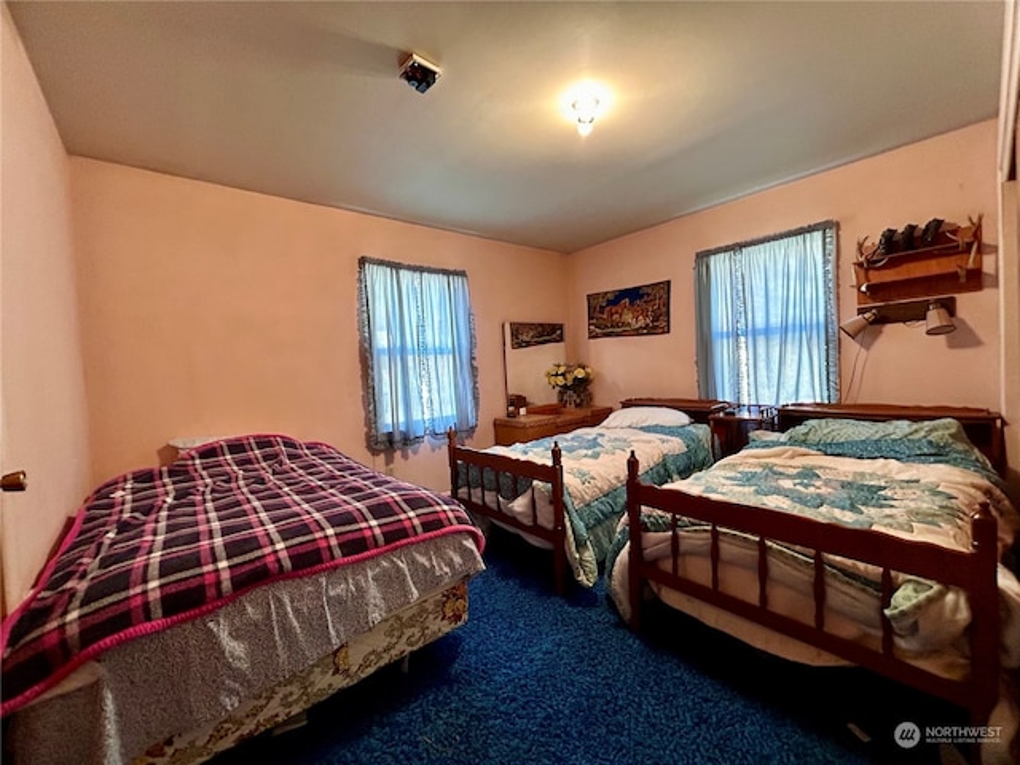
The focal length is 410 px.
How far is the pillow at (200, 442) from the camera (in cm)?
251.9
